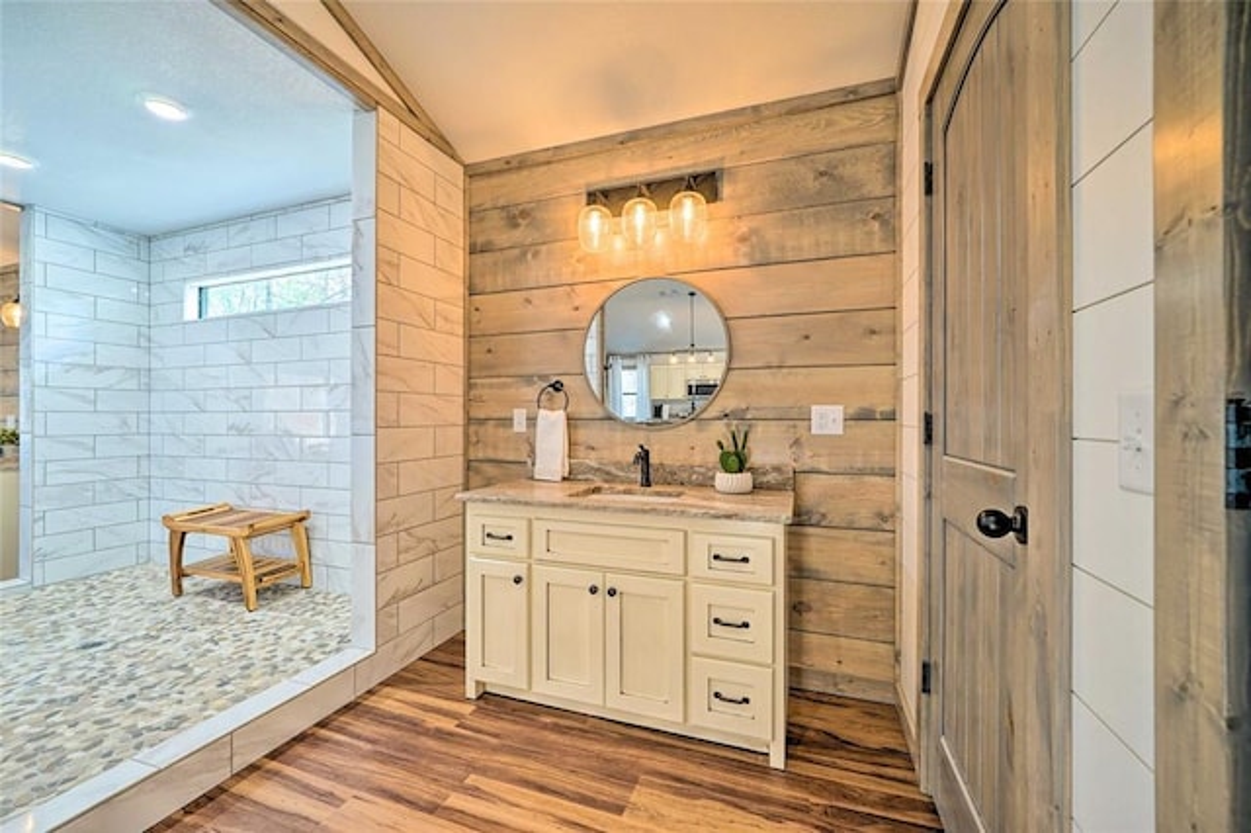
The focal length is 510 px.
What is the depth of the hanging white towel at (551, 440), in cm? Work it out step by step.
Edges: (552, 409), (552, 481)
Real size ≈ 35.3 cm
Size in the image = 481 - 409 = 72 px
Distance = focal length · real size / size in the image = 510 · 35.3 / 72 = 250.0 cm
